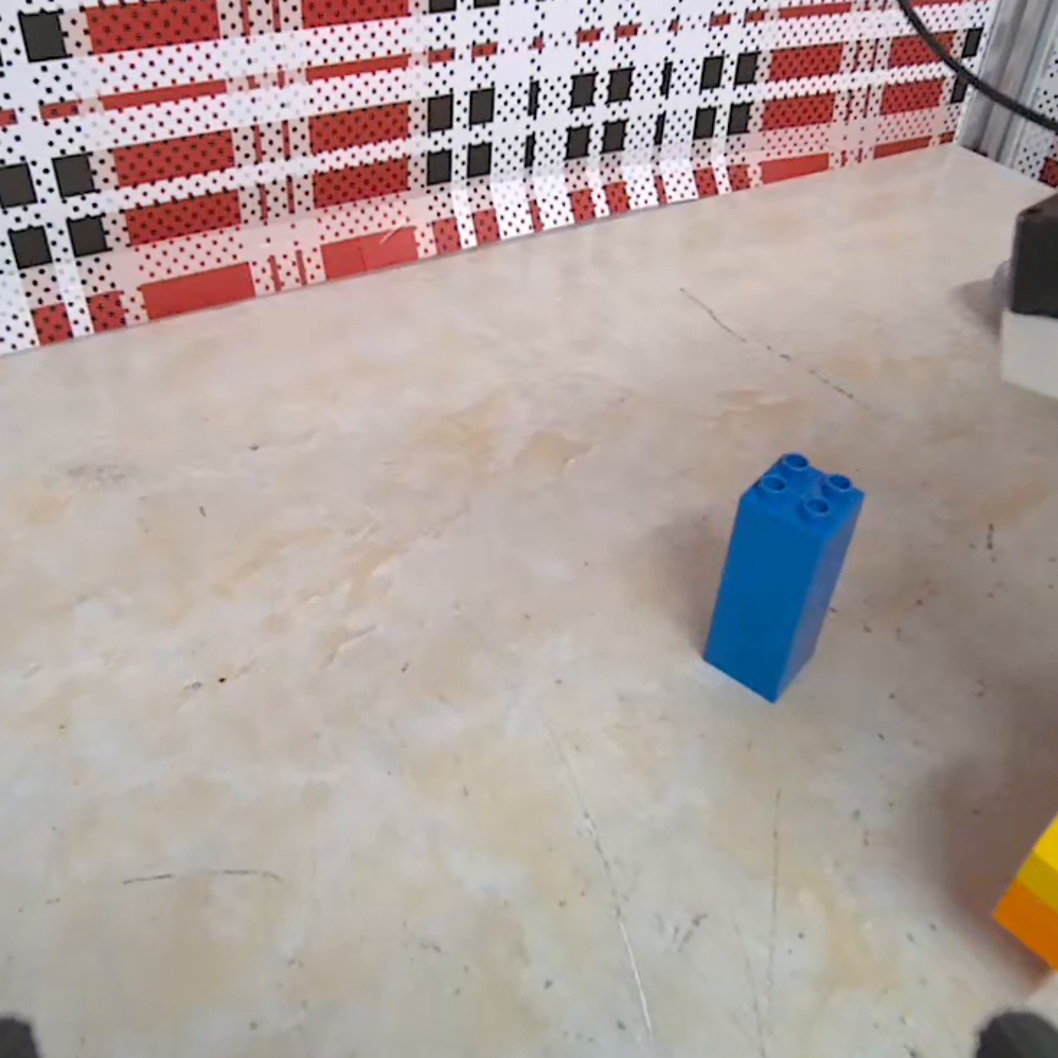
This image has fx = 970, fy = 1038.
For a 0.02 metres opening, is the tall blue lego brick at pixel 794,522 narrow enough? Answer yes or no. no
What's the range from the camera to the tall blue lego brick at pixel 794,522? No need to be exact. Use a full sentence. The tall blue lego brick at pixel 794,522 sits 0.32 metres from the camera.
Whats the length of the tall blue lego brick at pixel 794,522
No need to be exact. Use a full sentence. Lengthwise, the tall blue lego brick at pixel 794,522 comes in at around 0.08 metres.
